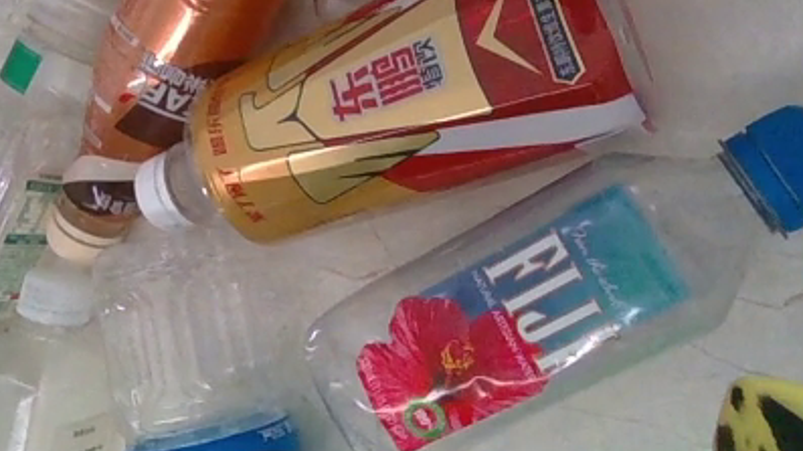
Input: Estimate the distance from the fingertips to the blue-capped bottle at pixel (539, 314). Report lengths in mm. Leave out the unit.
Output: 141
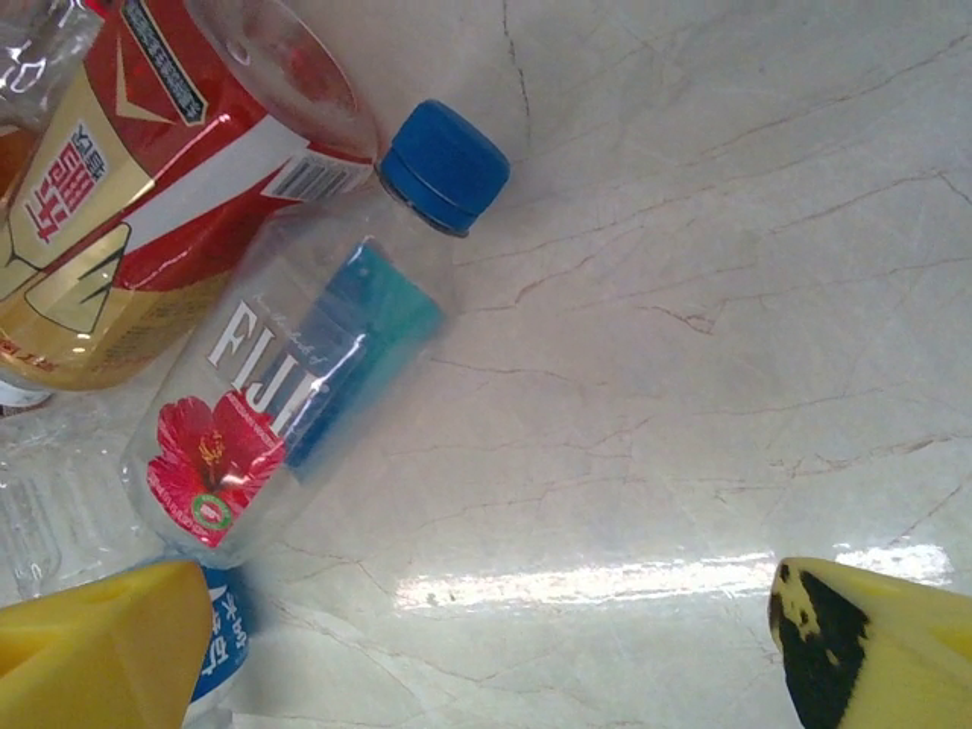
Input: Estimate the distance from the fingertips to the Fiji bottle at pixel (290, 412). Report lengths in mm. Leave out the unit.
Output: 90
